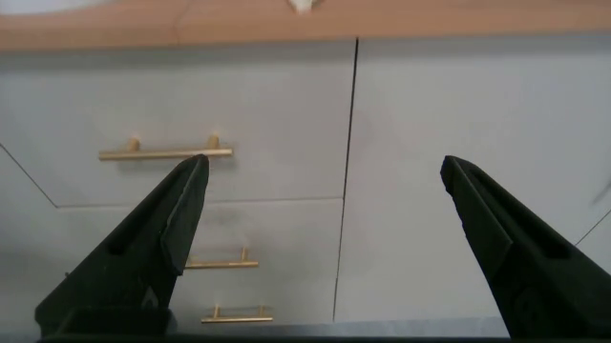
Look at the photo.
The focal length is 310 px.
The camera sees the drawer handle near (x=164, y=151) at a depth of 34 centimetres.
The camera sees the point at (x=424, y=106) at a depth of 34 centimetres.
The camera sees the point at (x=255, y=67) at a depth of 30 centimetres.
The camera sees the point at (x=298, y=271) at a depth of 59 centimetres.
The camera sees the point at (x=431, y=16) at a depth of 26 centimetres.
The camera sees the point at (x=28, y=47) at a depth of 26 centimetres.
